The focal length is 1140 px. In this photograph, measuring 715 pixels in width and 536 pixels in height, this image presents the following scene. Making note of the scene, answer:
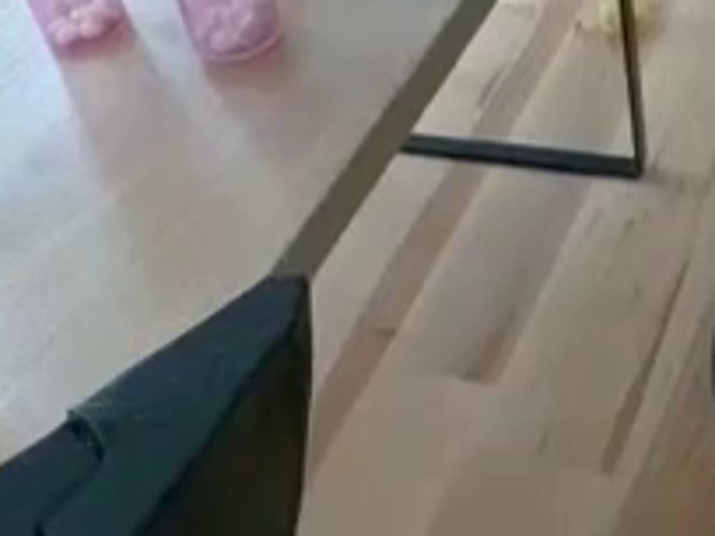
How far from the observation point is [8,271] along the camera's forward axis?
0.766 ft

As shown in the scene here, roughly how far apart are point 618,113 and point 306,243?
27.3cm

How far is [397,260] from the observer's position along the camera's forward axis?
16.97 inches

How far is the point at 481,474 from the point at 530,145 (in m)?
0.160

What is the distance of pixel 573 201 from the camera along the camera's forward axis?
1.408ft

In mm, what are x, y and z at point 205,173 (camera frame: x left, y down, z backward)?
(32, -20, -242)

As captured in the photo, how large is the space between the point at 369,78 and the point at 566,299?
0.166 meters

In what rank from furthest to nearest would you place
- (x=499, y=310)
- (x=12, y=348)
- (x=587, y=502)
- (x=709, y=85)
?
1. (x=709, y=85)
2. (x=499, y=310)
3. (x=587, y=502)
4. (x=12, y=348)

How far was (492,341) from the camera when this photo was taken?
1.277 ft

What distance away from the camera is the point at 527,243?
0.419 metres

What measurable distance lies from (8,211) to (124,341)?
0.188ft

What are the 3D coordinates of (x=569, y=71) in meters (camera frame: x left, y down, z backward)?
(-0.094, -0.087, -0.492)

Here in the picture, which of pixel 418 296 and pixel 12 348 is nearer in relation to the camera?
pixel 12 348

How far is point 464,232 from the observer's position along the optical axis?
0.431 m

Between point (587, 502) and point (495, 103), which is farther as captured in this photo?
point (495, 103)

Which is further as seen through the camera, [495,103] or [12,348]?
[495,103]

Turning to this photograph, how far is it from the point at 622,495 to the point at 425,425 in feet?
0.222

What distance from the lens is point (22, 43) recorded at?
1.005ft

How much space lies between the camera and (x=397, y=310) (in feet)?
1.352

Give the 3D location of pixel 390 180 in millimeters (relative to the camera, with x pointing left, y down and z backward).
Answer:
(-14, -37, -466)

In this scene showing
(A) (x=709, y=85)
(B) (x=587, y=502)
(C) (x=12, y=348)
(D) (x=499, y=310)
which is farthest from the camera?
(A) (x=709, y=85)

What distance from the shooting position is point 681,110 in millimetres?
452
